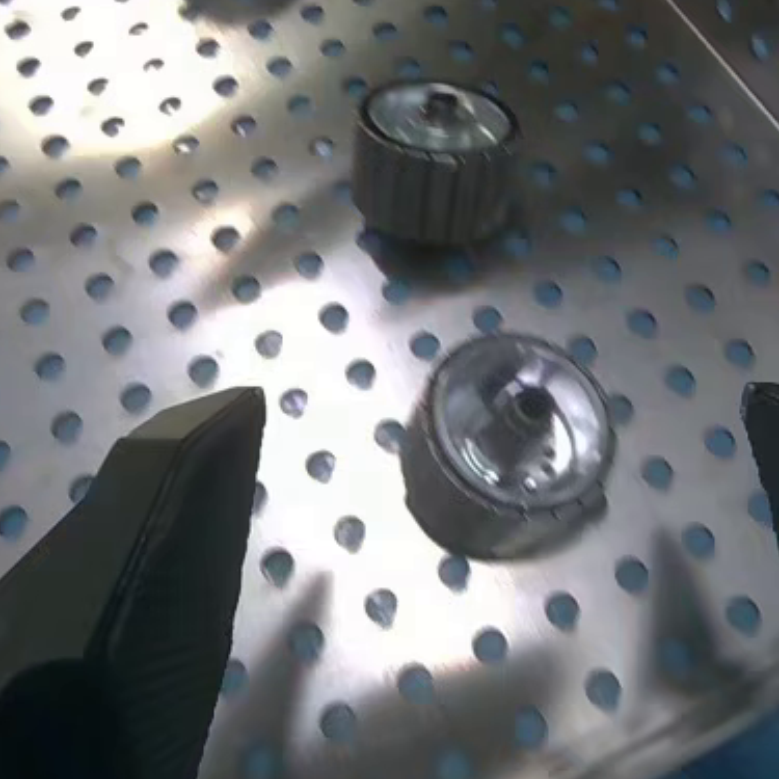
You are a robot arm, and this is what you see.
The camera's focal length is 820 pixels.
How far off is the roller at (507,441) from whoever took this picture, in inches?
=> About 5.5 inches.
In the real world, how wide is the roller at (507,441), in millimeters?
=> About 36 millimeters.
